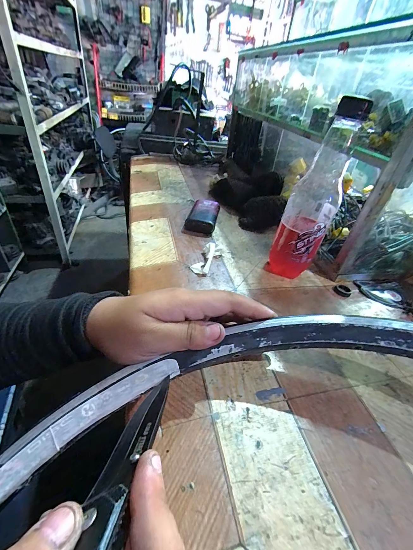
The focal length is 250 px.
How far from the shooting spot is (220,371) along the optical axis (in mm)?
215

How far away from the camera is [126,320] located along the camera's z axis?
17.8 cm

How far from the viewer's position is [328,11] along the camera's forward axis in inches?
21.94

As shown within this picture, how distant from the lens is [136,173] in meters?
0.614

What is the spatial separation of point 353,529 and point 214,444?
0.089m

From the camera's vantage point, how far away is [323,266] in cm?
36.0

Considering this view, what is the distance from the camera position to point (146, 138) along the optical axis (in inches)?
30.44

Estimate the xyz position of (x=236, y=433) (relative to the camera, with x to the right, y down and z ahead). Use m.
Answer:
(0.021, 0.111, 0.178)

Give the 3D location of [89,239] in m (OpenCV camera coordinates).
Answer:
(-0.904, -0.273, 1.962)

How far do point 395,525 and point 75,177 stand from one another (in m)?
2.575

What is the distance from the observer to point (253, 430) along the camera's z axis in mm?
180

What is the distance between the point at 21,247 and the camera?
1430 mm

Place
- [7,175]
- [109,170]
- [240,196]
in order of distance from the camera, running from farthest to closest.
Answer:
1. [109,170]
2. [7,175]
3. [240,196]

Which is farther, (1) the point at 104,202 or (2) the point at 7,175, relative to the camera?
(1) the point at 104,202

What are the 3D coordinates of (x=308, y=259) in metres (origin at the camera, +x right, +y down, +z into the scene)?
(0.130, -0.020, 0.321)

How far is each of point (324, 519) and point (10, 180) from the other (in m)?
1.653

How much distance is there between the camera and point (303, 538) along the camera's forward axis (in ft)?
0.458

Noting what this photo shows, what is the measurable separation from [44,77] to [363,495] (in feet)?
8.536

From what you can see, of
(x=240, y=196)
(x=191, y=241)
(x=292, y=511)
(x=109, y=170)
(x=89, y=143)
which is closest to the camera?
(x=292, y=511)

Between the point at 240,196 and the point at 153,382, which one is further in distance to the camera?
the point at 240,196

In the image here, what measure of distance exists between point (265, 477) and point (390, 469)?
8.9 centimetres

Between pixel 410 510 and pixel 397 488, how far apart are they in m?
0.011

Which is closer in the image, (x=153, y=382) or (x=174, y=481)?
(x=174, y=481)
